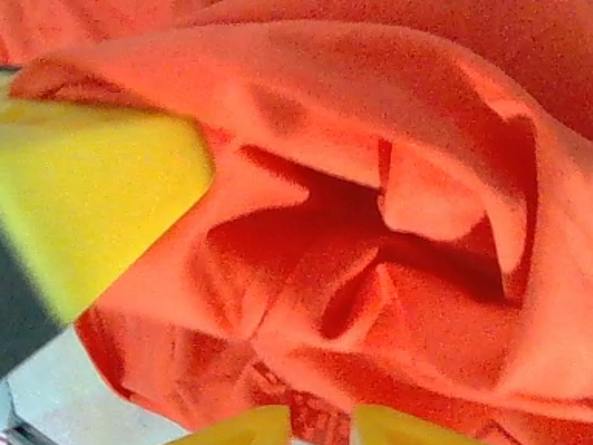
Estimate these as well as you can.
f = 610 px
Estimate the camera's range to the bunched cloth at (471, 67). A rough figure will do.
10 cm
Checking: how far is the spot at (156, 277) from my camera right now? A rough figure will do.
14 cm
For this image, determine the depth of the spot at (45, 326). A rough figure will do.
10 cm
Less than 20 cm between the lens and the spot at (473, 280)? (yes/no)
yes
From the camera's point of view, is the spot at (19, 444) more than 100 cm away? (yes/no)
no
